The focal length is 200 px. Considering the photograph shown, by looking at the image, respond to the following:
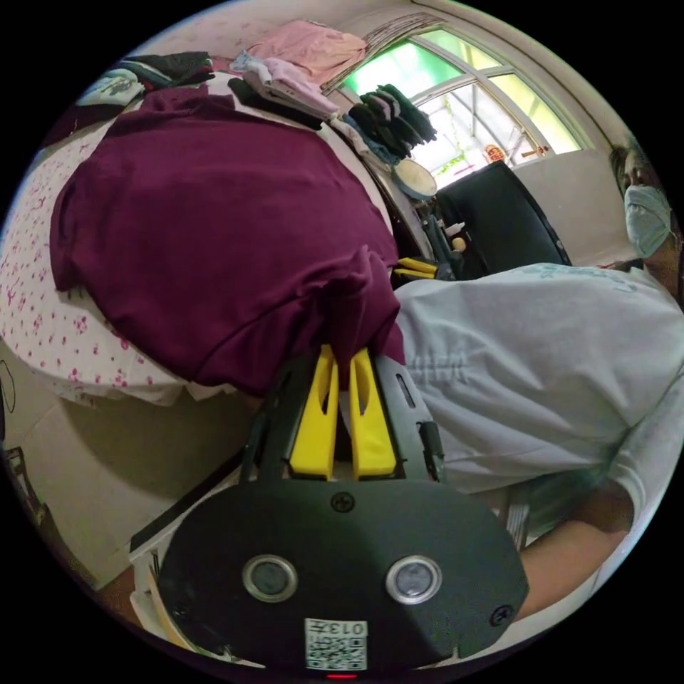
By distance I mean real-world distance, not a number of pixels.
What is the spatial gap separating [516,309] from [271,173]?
0.474m

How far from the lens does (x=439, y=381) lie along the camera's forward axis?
0.703 feet

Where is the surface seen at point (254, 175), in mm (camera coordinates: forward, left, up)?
(261, 161, 309)

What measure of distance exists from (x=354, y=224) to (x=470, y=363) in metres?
0.452

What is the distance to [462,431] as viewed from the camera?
20.2cm

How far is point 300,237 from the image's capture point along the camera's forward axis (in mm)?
317

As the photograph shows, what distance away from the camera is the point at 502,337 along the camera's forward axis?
0.634 feet

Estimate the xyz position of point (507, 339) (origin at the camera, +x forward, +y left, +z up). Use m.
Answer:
(0.189, -0.192, 0.009)

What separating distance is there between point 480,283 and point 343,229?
1.092 feet

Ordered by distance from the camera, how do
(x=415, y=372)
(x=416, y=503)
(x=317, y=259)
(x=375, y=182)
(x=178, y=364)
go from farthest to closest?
(x=375, y=182), (x=317, y=259), (x=415, y=372), (x=178, y=364), (x=416, y=503)

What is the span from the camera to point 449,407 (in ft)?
0.680

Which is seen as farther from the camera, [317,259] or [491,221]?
[491,221]

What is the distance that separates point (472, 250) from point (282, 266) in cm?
124.9

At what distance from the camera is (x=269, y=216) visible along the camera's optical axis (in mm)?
276

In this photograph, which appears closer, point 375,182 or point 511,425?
point 511,425

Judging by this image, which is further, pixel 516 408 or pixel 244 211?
pixel 244 211

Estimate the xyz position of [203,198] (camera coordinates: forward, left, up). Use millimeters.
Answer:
(190, 195, 206)

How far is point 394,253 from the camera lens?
0.623 metres

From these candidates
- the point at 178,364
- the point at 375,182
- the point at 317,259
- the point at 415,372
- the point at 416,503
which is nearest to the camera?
the point at 416,503

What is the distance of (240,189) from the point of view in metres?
0.239

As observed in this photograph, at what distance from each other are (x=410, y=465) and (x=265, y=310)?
0.236 meters

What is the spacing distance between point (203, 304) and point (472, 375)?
31.1cm

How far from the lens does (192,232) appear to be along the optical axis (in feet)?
0.590
